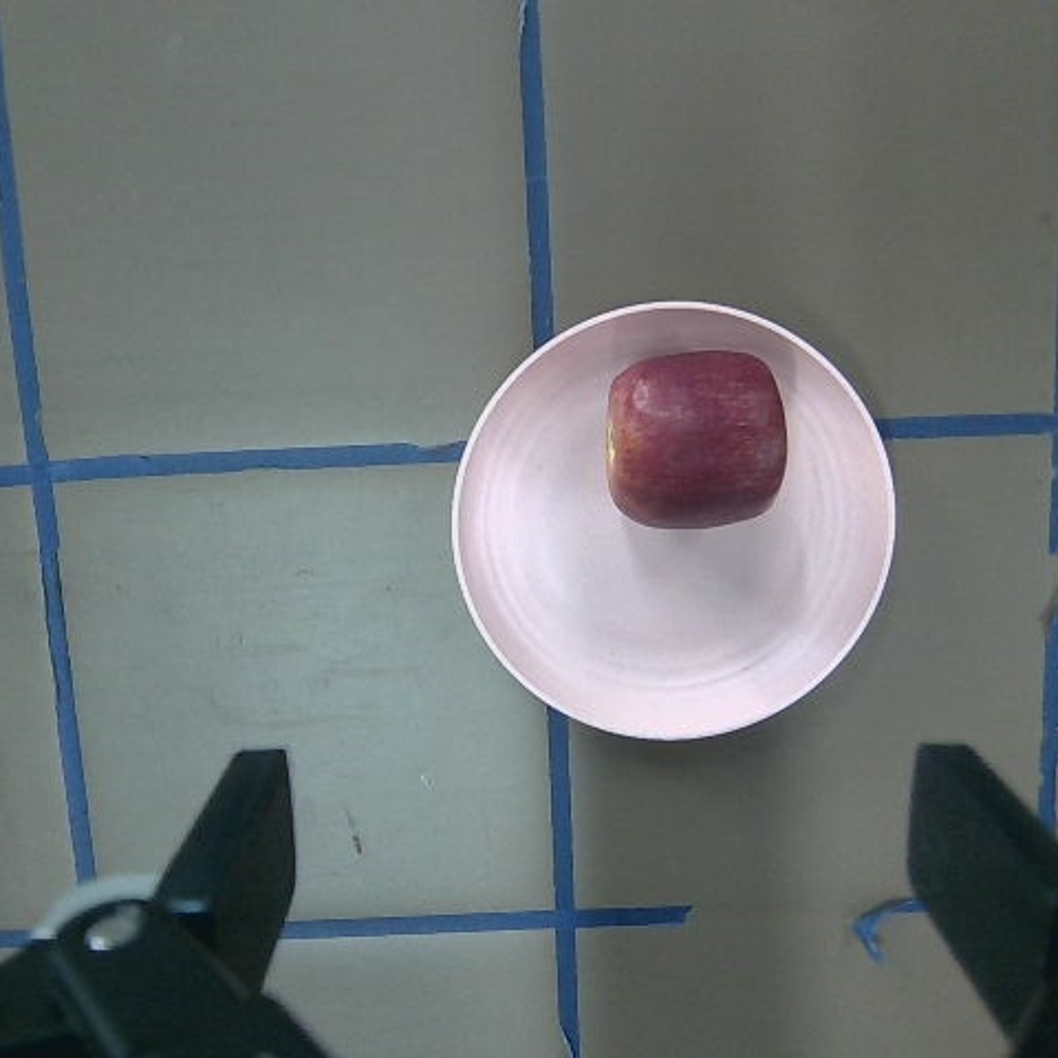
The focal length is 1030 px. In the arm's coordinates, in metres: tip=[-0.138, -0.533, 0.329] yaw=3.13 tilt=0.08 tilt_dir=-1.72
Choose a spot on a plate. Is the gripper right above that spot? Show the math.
Plate: pixel (651, 633)
Where the gripper would land: (559, 521)
Gap right in the picture ≈ 0.043 m
Gap up in the picture ≈ -0.055 m
Picture right, in the arm's axes = (cos(yaw), sin(yaw)) = (cos(3.13), sin(3.13)) = (-1.000, 0.012)
Picture up, in the arm's axes = (-sin(yaw), cos(yaw)) = (-0.012, -1.000)
Move = gap right * picture right + gap up * picture up = 0.043 * (-1.000, 0.012) + (-0.055) * (-0.012, -1.000) = (-0.042, 0.056) m
New position = tip + move = (-0.138, -0.533) + (-0.042, 0.056) = (-0.180, -0.477) m
Distance to move = sqrt((-0.042)^2 + 0.056^2) = 0.070 m
Lined up (within 0.02 m)? 0.070 >= 0.02, so no
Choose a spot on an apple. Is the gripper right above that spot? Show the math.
Apple: pixel (695, 430)
Where the gripper would land: (559, 521)
Gap right in the picture ≈ 0.050 m
Gap up in the picture ≈ 0.044 m
Picture right, in the arm's axes = (cos(yaw), sin(yaw)) = (cos(3.13), sin(3.13)) = (-1.000, 0.012)
Picture up, in the arm's axes = (-sin(yaw), cos(yaw)) = (-0.012, -1.000)
Move = gap right * picture right + gap up * picture up = 0.050 * (-1.000, 0.012) + 0.044 * (-0.012, -1.000) = (-0.051, -0.043) m
New position = tip + move = (-0.138, -0.533) + (-0.051, -0.043) = (-0.189, -0.576) m
Distance to move = sqrt((-0.051)^2 + (-0.043)^2) = 0.067 m
Lined up (within 0.02 m)? 0.067 >= 0.02, so no
